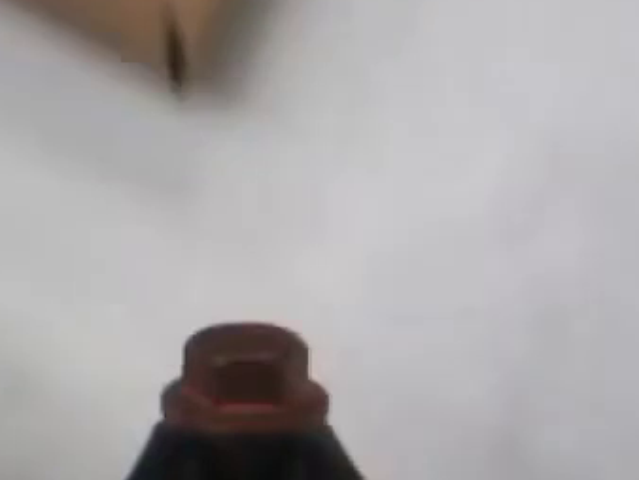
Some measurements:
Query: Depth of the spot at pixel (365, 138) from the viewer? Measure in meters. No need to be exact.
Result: 0.25m
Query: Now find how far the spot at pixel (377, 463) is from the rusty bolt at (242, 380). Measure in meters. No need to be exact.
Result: 0.14m
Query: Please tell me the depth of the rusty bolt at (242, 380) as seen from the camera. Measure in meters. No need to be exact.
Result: 0.11m
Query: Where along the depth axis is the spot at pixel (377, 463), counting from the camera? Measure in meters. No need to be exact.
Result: 0.24m
